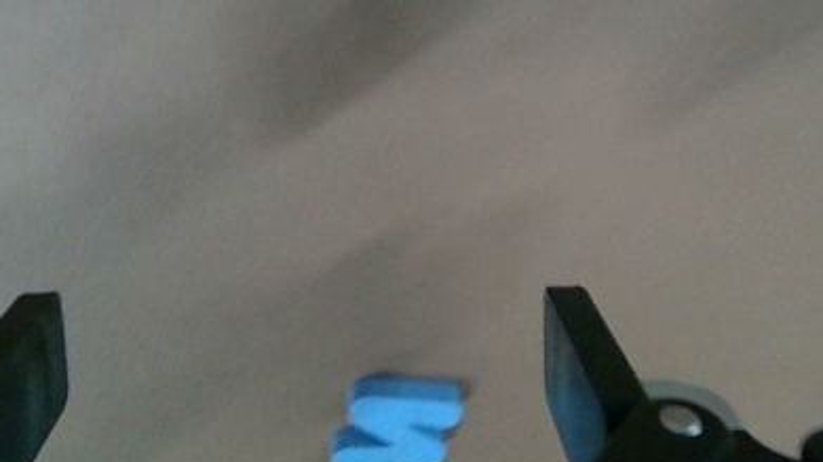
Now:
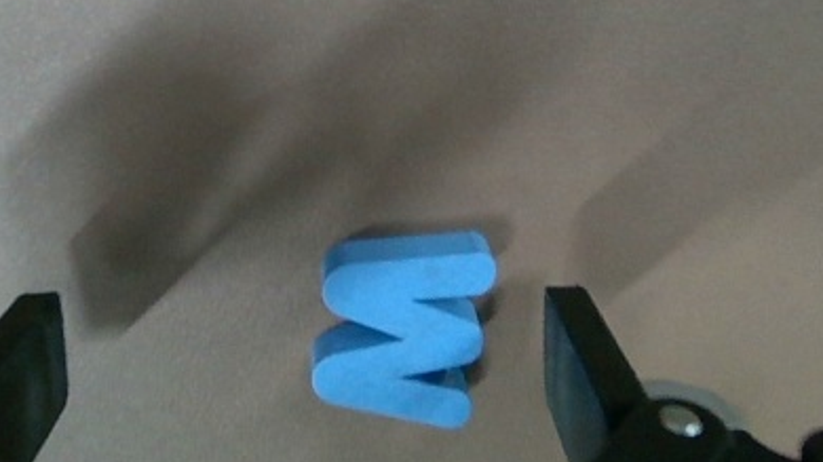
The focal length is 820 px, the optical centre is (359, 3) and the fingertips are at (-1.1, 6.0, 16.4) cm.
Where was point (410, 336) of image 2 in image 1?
[399, 445]
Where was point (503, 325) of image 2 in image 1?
[460, 442]
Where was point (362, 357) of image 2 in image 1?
[365, 453]
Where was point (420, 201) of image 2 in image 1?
[419, 360]
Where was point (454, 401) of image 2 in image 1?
out of view
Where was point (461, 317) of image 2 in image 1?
[433, 438]
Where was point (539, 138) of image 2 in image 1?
[503, 332]
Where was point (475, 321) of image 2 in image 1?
[442, 441]
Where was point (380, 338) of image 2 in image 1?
[379, 443]
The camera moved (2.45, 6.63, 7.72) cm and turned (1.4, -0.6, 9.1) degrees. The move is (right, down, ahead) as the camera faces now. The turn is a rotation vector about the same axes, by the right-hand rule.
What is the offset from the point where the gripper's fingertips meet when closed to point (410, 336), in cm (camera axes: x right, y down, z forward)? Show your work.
Same point in image 1: (399, 445)
Lens distortion: small
With the camera's turn undone = (399, 445) rotated by (-1.4, 0.6, -9.1) degrees = (480, 459)
Disparity in y = 459 - 336 = 123 px
Pixels from centre = 459 - 3 = 456 px
Depth = (focal length * move down - pixels from centre * move ahead) / disparity = (820 * 6.63 - 456 * 7.72) / 123 = (5436.6 - 3520.32) / 123 = 1916.28 / 123 = 15.6 cm
Right of the camera = (x - centre x) * depth / focal length = (410 - 359) * 15.6 / 820 = 1.0 cm
Down from the camera = (y - centre y) * depth / focal length = (336 - 3) * 15.6 / 820 = 6.3 cm
From the fingertips = (right, down, depth) - fingertips = (1.0, 6.3, 15.6) - (-1.1, 6.0, 16.4) = (2.1, 0.3, -0.8) cm
If I closed now, would that point be between the fingertips? maybe
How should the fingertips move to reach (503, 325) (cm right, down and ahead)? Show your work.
Same point in image 1: (460, 442)
Lens distortion: small
With the camera's turn undone = (460, 442) rotated by (-1.4, 0.6, -9.1) degrees = (541, 446)
Disparity in y = 446 - 325 = 121 px
Pixels from centre = 446 - 3 = 443 px
Depth = (focal length * move down - pixels from centre * move ahead) / disparity = (820 * 6.63 - 443 * 7.72) / 121 = (5436.6 - 3419.96) / 121 = 2016.64 / 121 = 16.7 cm
Right of the camera = (x - centre x) * depth / focal length = (503 - 359) * 16.7 / 820 = 2.9 cm
Down from the camera = (y - centre y) * depth / focal length = (325 - 3) * 16.7 / 820 = 6.6 cm
From the fingertips = (right, down, depth) - fingertips = (2.9, 6.6, 16.7) - (-1.1, 6.0, 16.4) = (4.0, 0.6, 0.3) cm
If I closed now, would that point be between the fingertips? maybe
